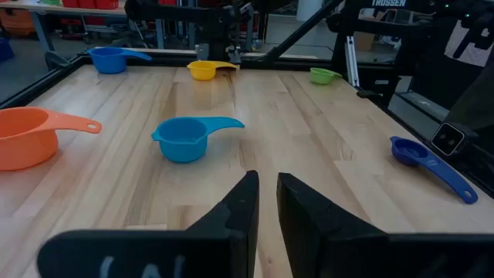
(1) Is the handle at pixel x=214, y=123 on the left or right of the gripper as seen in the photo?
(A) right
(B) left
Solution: B
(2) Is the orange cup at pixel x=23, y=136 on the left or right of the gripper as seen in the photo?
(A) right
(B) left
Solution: B
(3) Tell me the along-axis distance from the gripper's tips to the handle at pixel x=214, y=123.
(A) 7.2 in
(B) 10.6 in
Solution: B
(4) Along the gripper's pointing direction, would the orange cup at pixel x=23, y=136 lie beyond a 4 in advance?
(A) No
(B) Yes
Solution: B
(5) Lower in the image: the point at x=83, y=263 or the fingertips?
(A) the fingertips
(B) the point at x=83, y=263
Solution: B
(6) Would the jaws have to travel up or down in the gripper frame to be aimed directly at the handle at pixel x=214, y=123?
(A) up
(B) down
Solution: B
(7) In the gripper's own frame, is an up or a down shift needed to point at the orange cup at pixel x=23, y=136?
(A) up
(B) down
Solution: B
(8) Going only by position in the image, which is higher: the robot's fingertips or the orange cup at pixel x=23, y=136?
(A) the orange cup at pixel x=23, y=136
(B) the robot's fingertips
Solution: A
